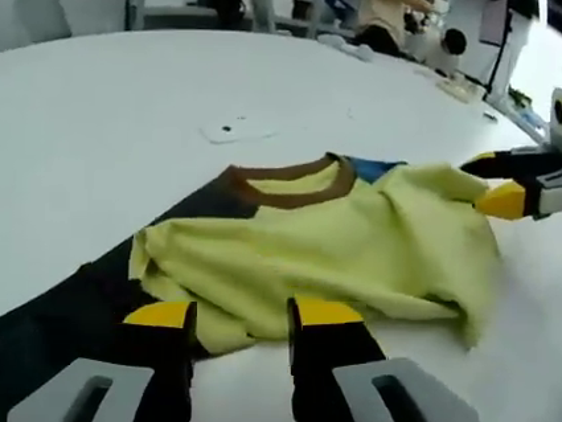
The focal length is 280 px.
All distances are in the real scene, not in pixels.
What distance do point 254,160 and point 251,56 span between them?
415 mm

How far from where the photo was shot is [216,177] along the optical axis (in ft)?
0.759

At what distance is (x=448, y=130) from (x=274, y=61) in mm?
435

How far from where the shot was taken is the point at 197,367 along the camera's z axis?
12.7 centimetres

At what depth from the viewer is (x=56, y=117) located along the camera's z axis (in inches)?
9.23

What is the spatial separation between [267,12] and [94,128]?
1.369m

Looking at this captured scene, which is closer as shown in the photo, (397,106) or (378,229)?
(378,229)

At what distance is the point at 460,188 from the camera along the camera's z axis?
228 millimetres

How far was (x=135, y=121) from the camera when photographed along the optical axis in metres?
0.266

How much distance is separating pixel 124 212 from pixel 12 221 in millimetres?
96

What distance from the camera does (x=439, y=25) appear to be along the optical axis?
10.796ft

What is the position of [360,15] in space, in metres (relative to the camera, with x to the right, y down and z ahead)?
(0.479, -1.048, 1.227)

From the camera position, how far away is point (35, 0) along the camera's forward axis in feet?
2.369

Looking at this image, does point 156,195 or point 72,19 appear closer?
point 156,195

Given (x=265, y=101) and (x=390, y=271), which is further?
(x=265, y=101)

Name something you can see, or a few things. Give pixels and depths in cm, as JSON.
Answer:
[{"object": "small white label", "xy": [228, 130], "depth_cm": 29.7}, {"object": "dark template", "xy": [54, 341], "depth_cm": 10.1}, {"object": "round white table", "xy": [81, 122], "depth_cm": 24.1}, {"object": "brown collar", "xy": [284, 180], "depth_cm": 25.2}, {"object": "yellow garment", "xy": [318, 246], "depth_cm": 16.5}]

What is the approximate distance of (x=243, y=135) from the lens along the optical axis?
29.6 centimetres

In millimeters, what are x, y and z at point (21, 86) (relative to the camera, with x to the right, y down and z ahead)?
(-400, -181, 261)
